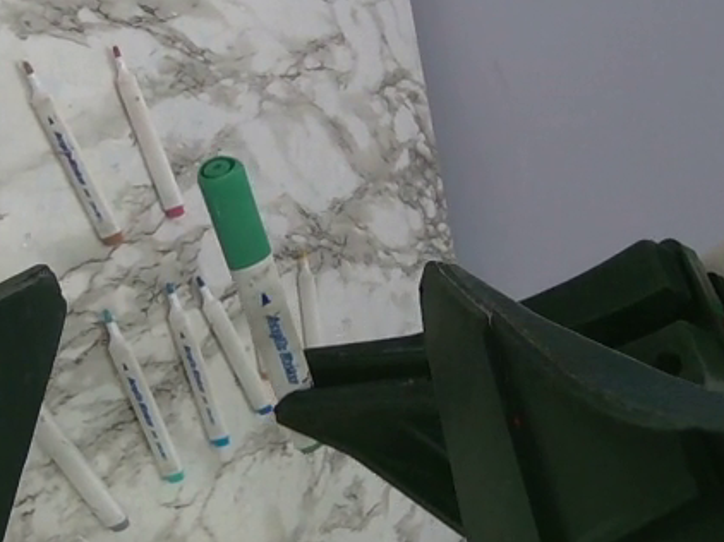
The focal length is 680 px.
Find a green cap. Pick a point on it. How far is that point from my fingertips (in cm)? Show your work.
Where the fingertips would meet: at (239, 278), depth ≈ 14.9 cm
Green cap: at (222, 177), depth ≈ 16.7 cm
Ahead = object depth − fingertip depth = 16.7 − 14.9 = 1.8 cm
Right of the fingertips ≈ -0.5 cm
Down from the fingertips ≈ -2.3 cm
Total distance = √(ahead² + right² + down²) = √(1.8² + (-0.5)² + (-2.3)²) = 3.0 cm
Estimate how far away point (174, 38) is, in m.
0.47
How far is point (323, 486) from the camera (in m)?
0.52
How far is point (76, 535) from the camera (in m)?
0.35
